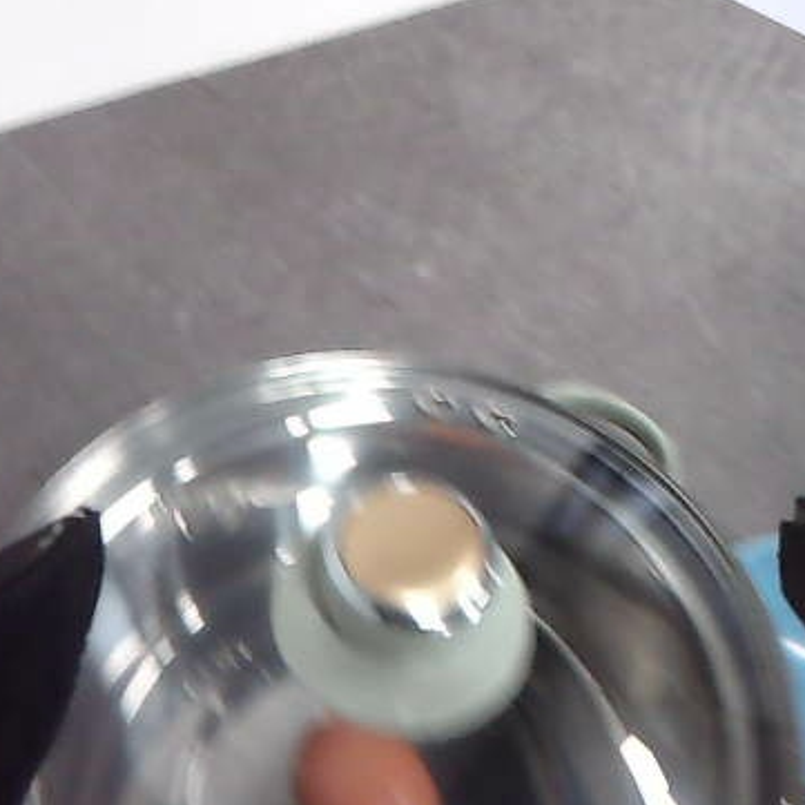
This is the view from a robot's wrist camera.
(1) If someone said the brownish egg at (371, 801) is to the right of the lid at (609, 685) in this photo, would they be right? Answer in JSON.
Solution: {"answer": "no"}
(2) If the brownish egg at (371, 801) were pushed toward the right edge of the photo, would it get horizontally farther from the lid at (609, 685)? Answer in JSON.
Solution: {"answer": "no"}
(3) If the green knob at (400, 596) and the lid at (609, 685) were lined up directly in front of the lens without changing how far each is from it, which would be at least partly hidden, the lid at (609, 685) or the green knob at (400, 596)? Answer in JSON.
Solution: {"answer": "the lid"}
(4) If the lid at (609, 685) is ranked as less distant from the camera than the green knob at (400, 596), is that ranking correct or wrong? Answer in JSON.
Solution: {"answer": "wrong"}
